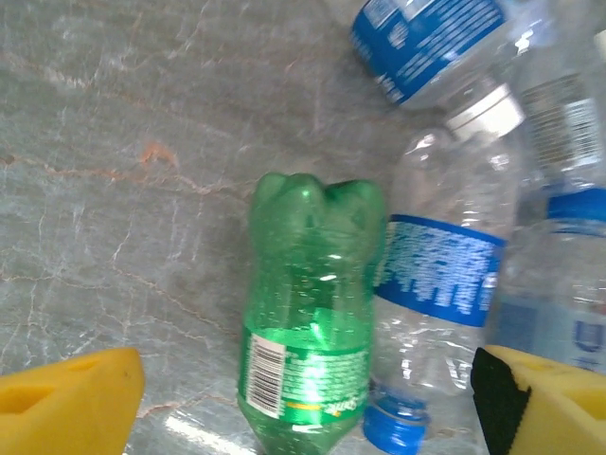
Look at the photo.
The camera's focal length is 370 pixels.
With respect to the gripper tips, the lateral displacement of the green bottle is 2 millimetres right.
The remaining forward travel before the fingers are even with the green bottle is 50 millimetres.
